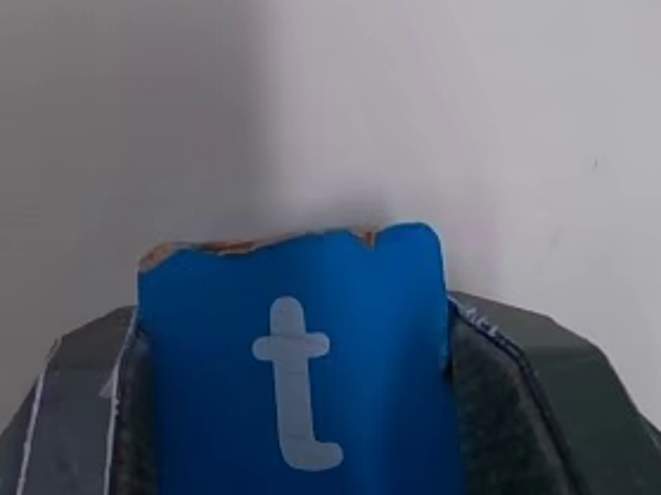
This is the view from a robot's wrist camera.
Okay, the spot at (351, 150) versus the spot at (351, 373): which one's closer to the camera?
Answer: the spot at (351, 373)
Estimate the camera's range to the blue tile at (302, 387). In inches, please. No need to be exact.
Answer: 4in
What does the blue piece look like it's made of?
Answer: It looks like wood or cardboard with a blue surface, as rough brown material shows along its top edge.
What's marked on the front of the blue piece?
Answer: A pale lowercase letter t
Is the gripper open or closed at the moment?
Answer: It looks closed on the blue piece, with a finger against each side.
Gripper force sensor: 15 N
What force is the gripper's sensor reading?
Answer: 15 N
